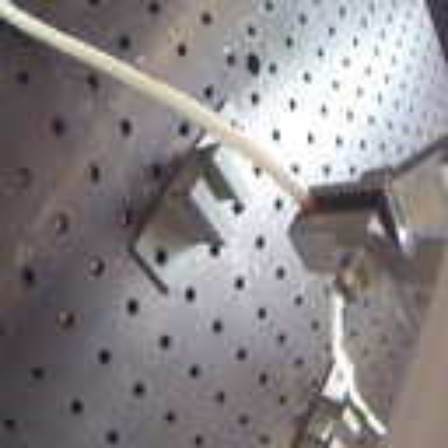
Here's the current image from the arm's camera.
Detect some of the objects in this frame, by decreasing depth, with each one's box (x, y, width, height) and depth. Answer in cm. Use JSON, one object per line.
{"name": "gray metal bracket", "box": [294, 364, 66, 84], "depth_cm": 26.0}
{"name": "gray metal bracket", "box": [133, 133, 119, 161], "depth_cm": 18.0}

